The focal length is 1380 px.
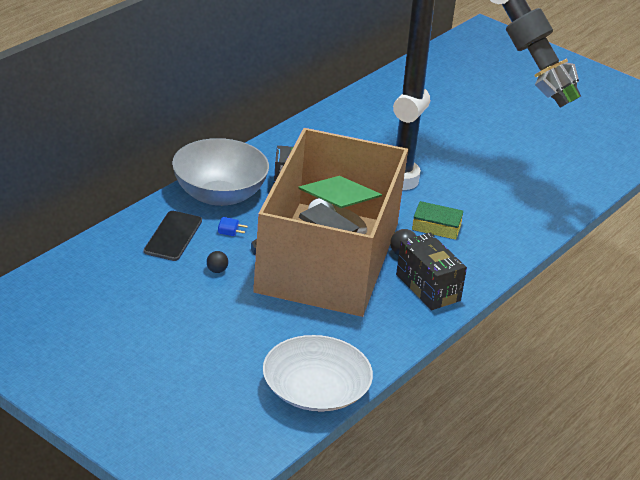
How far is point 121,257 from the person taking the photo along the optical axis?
8.170 feet

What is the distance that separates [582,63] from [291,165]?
103.2cm

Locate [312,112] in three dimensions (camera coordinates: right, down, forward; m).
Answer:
(-0.016, -0.274, 2.959)

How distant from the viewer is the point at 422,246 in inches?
96.84

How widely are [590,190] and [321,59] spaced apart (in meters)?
0.687

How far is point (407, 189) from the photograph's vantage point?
273.8cm

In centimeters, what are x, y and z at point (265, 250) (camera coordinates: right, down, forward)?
(-9.4, 1.8, 237.9)

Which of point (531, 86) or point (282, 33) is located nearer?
point (282, 33)

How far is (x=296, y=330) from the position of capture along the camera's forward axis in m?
2.363

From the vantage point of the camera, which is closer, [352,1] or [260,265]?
[260,265]

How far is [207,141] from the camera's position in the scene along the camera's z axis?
2.711 meters

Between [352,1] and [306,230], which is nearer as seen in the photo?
[306,230]

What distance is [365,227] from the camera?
8.309 feet

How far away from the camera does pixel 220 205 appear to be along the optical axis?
2.626 metres

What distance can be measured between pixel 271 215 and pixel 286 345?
0.226 m

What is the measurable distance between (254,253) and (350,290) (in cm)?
23.3

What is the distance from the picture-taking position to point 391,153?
8.382 feet
